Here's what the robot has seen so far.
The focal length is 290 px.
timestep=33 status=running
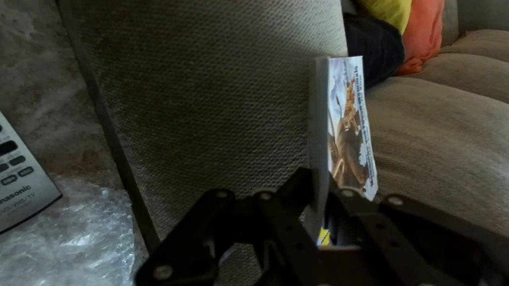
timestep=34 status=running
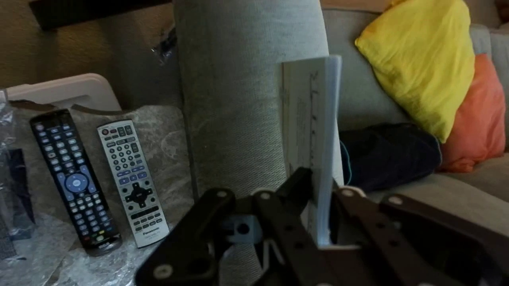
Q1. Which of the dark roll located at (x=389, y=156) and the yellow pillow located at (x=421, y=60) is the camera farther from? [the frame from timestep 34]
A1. yellow pillow

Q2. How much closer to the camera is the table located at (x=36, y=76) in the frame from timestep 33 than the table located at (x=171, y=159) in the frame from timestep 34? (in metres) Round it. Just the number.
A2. 0.26

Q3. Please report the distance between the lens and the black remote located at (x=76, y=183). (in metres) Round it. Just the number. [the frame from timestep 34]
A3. 0.39

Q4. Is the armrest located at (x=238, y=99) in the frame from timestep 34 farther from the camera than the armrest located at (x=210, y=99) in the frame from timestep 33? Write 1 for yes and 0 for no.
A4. 1

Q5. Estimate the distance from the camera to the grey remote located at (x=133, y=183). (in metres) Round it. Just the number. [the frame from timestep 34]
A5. 0.43

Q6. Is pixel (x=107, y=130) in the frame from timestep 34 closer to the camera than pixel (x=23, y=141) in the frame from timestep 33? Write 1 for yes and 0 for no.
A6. 0

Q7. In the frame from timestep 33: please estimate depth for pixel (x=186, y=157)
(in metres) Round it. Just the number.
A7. 0.21

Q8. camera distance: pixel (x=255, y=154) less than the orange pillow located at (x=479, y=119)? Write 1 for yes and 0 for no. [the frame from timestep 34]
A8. 1

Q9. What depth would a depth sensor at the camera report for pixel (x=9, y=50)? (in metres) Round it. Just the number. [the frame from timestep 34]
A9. 0.82

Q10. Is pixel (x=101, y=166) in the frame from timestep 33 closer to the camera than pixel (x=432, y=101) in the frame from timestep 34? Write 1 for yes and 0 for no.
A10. 1

